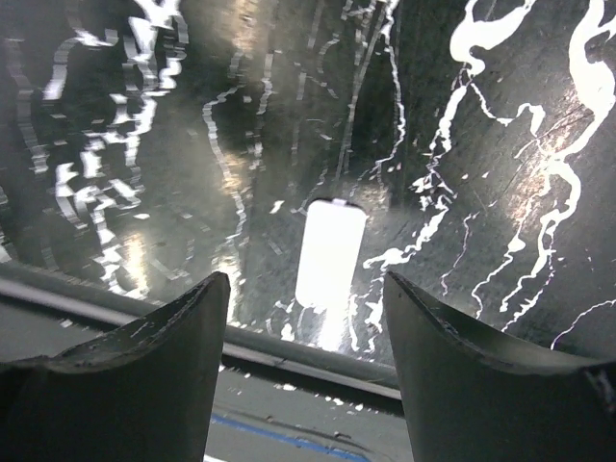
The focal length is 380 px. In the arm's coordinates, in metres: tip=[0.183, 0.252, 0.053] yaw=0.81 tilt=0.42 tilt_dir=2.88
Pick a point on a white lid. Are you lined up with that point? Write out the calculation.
White lid: pixel (329, 254)
Where the gripper would land: (327, 231)
Error right in the image: about 0.001 m
Error up in the image: about -0.014 m
Image right, in the arm's axes = (cos(yaw), sin(yaw)) = (cos(0.81), sin(0.81)) = (0.689, 0.724)
Image up, in the arm's axes = (-sin(yaw), cos(yaw)) = (-0.724, 0.689)
Move = error right * image right + error up * image up = 0.001 * (0.689, 0.724) + (-0.014) * (-0.724, 0.689) = (0.011, -0.009) m
Target = tip + move = (0.183, 0.252) + (0.011, -0.009) = (0.194, 0.243) m
Length of the move = sqrt(0.011^2 + (-0.009)^2) = 0.014 m
Lined up (within 0.02 m)? 0.014 < 0.02, so yes
